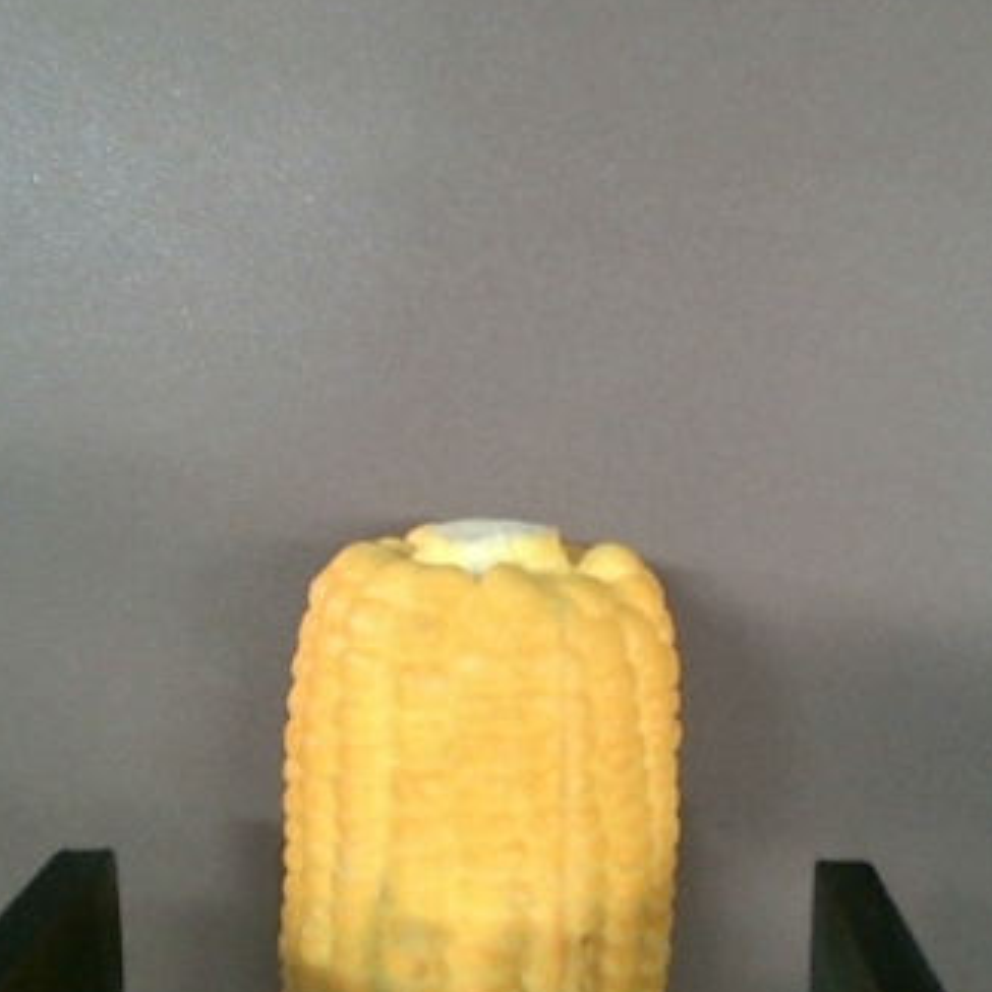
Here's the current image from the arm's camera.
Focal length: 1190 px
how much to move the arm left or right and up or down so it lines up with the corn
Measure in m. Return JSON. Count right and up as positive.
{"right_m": 0.00, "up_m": 0.02}

